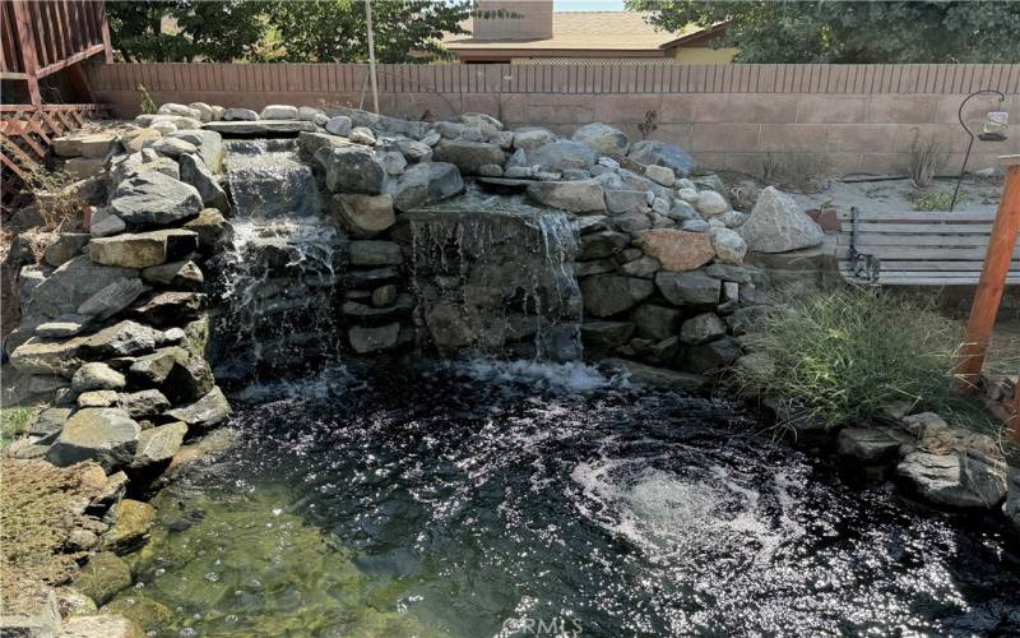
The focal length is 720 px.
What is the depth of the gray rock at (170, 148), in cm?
554.7
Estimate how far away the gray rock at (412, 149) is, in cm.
619.1
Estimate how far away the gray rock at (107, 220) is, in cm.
494.9
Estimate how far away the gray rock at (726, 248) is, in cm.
571.5
